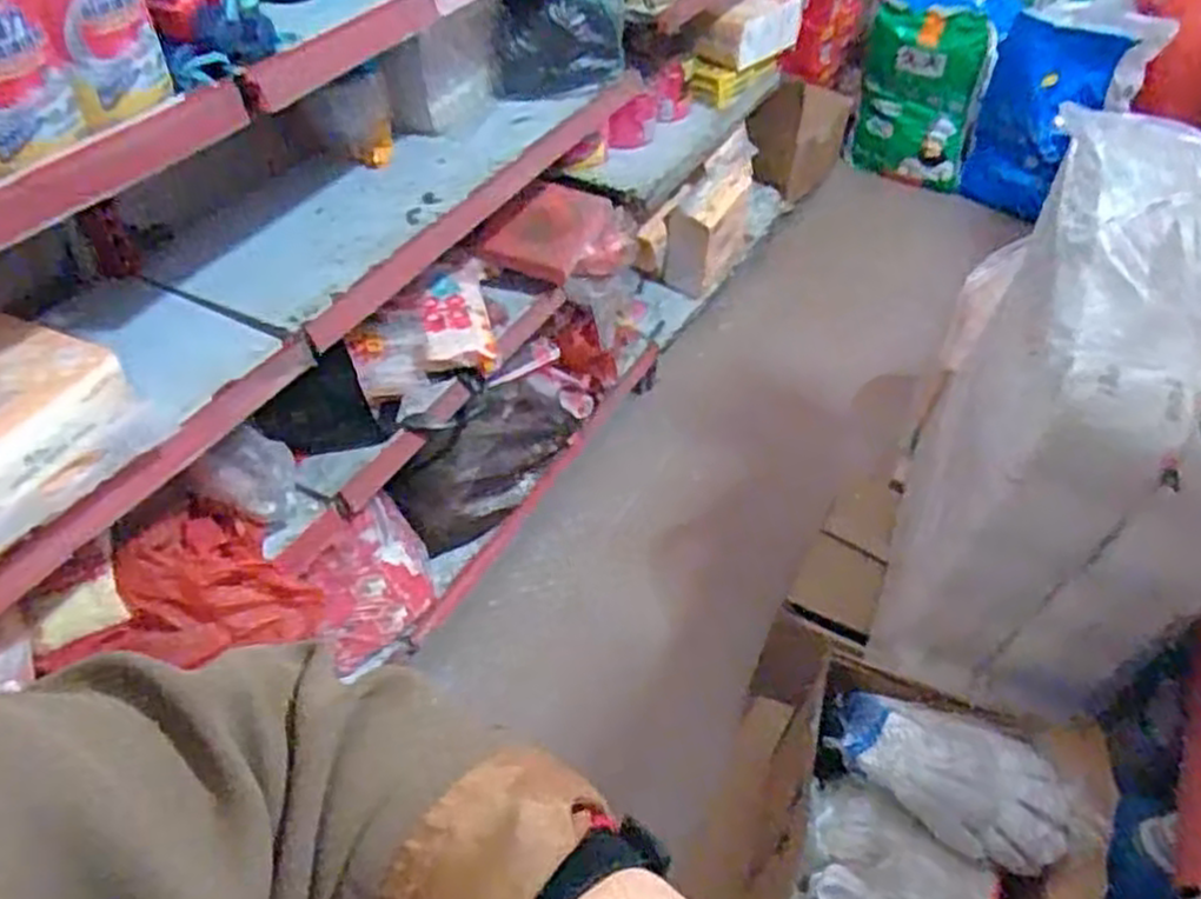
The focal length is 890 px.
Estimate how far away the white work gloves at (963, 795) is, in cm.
89.5
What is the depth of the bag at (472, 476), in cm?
150.7
